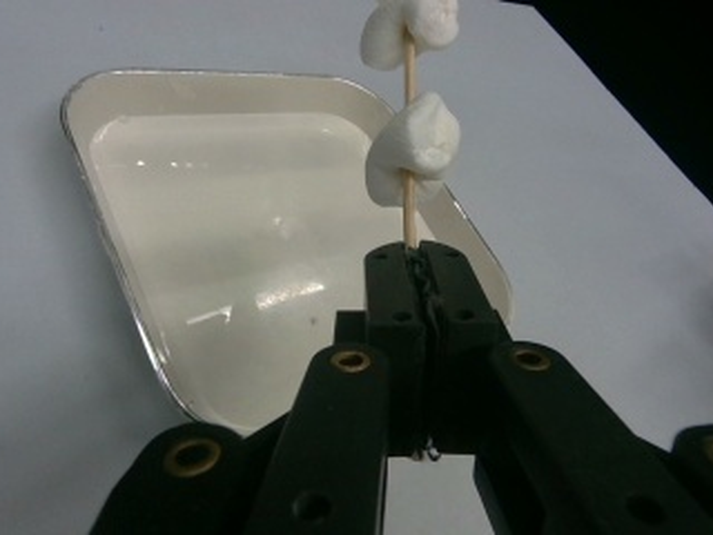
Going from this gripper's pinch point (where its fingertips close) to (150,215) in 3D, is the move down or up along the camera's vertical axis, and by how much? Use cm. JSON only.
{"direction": "up", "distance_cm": 2.6}

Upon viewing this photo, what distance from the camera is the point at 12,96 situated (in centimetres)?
18.0

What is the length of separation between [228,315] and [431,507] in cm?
9.5

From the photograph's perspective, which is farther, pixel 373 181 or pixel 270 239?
pixel 270 239

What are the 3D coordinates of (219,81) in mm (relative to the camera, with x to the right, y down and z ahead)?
(-59, -80, 209)

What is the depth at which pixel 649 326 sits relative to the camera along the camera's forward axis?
27.9 centimetres

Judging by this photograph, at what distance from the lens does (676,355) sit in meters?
0.275

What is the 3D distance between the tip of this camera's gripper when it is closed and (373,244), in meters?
0.104

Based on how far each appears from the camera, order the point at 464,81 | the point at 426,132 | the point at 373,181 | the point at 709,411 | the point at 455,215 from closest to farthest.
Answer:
the point at 426,132
the point at 373,181
the point at 455,215
the point at 709,411
the point at 464,81

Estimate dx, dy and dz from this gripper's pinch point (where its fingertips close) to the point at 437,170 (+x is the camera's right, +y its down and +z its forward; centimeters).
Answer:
(1.3, -3.7, 3.3)

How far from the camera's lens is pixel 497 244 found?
0.258 metres

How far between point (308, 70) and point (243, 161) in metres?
0.092

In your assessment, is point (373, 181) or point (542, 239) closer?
point (373, 181)

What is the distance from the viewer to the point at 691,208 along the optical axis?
15.94 inches

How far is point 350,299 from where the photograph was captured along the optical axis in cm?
19.3

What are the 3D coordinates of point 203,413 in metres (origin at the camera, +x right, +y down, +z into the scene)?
(-0.045, 0.043, 0.143)

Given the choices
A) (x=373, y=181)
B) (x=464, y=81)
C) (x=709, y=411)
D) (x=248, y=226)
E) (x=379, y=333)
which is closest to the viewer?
(x=379, y=333)

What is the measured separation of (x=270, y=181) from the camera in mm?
209

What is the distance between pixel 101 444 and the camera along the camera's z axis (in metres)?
0.132

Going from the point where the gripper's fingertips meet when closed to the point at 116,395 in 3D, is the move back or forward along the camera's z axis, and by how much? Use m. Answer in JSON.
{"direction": "forward", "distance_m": 0.027}

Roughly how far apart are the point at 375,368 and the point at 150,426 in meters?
0.097

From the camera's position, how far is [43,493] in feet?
0.398

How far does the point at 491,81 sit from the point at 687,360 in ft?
0.768

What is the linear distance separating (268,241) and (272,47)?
136 millimetres

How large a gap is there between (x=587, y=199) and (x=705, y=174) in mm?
466

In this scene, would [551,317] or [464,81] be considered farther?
[464,81]

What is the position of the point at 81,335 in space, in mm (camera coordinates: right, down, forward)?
(-82, 20, 145)
